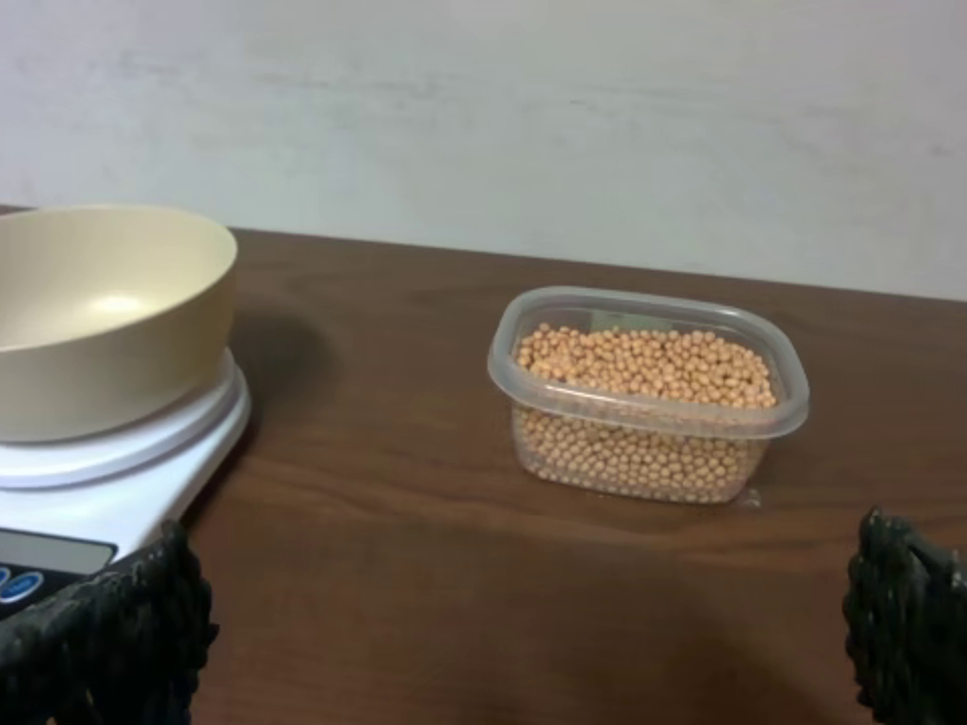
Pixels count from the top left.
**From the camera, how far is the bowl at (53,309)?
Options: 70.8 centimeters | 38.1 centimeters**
38.1 centimeters

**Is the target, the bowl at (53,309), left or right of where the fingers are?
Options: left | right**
left

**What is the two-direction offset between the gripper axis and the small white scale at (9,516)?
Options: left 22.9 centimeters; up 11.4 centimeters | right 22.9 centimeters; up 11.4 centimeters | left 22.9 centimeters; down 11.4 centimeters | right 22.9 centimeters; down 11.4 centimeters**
left 22.9 centimeters; down 11.4 centimeters

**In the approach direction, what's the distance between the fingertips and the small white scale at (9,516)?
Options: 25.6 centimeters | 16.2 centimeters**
16.2 centimeters

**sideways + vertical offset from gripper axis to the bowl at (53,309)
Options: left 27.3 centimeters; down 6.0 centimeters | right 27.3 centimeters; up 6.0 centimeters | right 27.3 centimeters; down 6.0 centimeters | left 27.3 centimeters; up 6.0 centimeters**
left 27.3 centimeters; down 6.0 centimeters

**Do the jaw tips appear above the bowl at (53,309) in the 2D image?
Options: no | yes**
no

